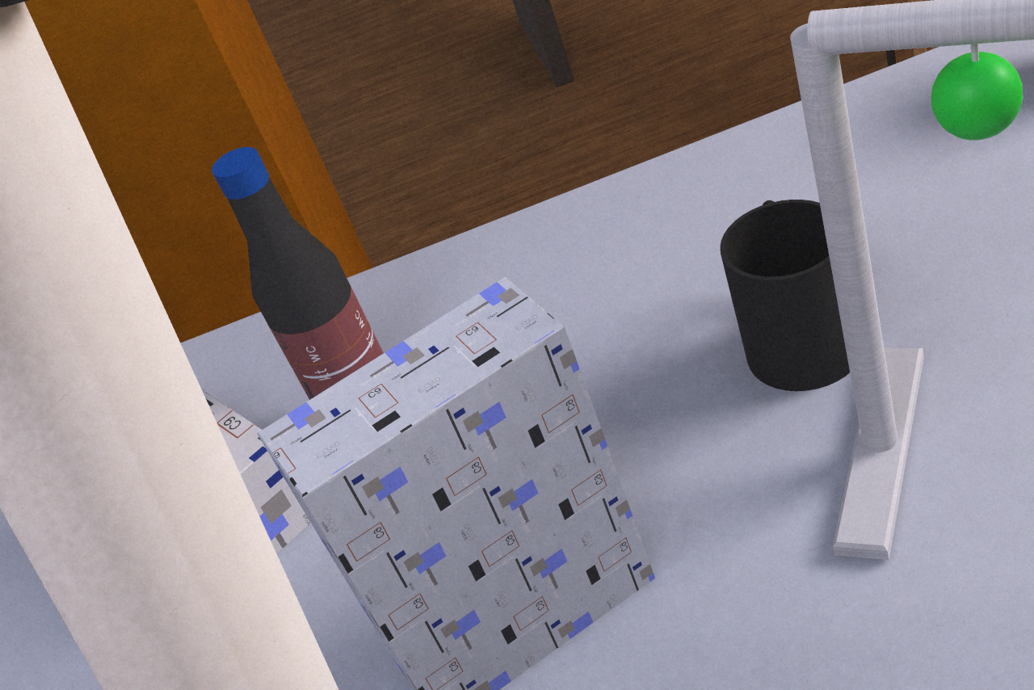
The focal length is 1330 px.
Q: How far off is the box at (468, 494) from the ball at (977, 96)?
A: roughly 304 mm
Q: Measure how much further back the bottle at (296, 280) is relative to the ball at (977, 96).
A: roughly 248 mm
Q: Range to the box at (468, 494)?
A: roughly 666 mm
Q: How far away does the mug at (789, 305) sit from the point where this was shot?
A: roughly 803 mm
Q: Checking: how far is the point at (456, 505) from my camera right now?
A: roughly 666 mm
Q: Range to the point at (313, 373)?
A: roughly 881 mm
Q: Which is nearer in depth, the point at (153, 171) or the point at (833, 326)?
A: the point at (833, 326)
